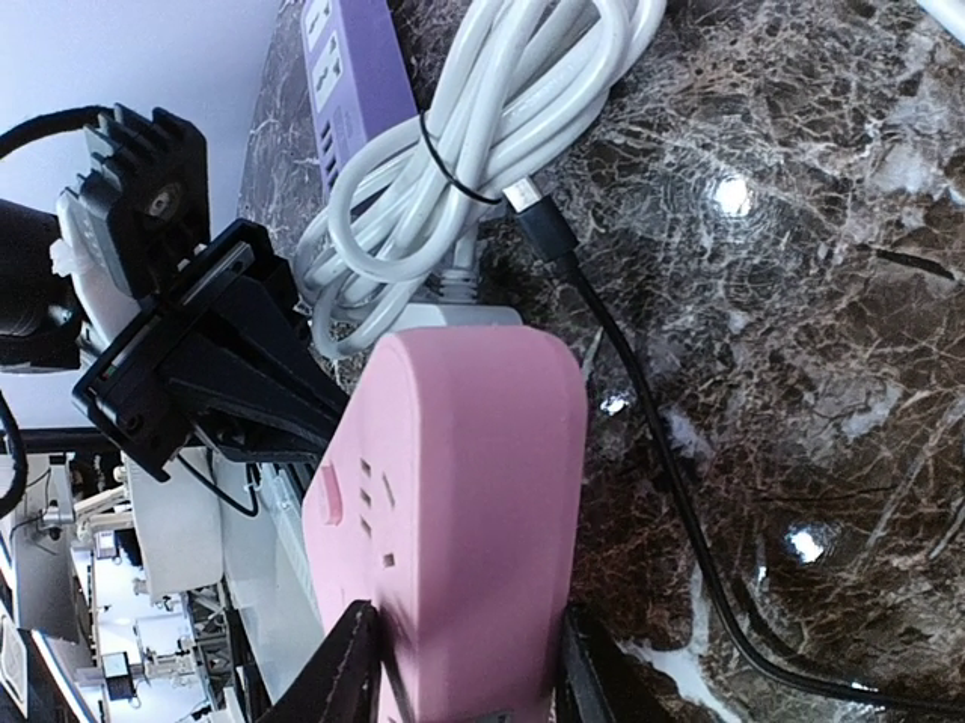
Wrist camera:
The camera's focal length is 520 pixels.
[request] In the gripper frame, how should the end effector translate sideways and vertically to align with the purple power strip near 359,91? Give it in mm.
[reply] 49 millimetres to the left, 108 millimetres up
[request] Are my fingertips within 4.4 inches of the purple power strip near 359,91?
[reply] no
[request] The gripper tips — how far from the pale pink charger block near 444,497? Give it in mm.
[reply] ~34 millimetres
